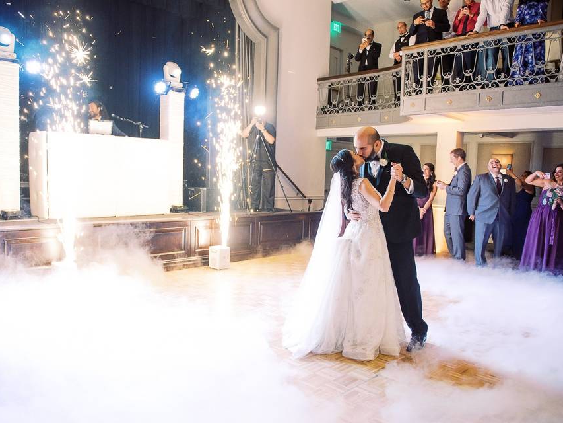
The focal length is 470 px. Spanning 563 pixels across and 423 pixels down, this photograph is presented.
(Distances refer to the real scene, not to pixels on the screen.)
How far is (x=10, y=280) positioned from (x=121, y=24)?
5.13 metres

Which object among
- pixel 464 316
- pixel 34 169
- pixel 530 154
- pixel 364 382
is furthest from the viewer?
pixel 530 154

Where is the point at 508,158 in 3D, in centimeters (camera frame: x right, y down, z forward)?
(535, -124, 1100)

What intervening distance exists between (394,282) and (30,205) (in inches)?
204

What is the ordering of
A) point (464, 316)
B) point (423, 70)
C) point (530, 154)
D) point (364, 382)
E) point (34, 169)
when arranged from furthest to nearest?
point (530, 154) > point (423, 70) > point (34, 169) > point (464, 316) > point (364, 382)

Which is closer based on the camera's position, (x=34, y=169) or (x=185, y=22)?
(x=34, y=169)

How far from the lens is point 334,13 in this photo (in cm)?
1144

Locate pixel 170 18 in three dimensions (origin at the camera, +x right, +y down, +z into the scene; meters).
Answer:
(-2.09, -3.65, 8.84)

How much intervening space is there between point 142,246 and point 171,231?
46 cm

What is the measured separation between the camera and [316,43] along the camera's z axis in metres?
9.89

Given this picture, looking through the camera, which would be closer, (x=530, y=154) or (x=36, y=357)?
(x=36, y=357)

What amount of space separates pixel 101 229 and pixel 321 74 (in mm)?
6119

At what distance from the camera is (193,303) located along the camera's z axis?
487 centimetres

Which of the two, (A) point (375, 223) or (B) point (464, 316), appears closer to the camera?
(A) point (375, 223)

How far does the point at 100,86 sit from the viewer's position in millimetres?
8050

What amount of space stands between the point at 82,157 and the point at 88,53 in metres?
2.57

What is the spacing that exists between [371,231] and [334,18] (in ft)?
31.1

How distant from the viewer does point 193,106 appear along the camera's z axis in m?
8.87

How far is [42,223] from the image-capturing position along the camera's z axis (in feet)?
18.5

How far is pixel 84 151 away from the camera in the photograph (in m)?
6.27

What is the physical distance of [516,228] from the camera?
7342mm

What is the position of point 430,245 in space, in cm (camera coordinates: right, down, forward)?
(244, 56, 768)

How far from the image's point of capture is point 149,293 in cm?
521
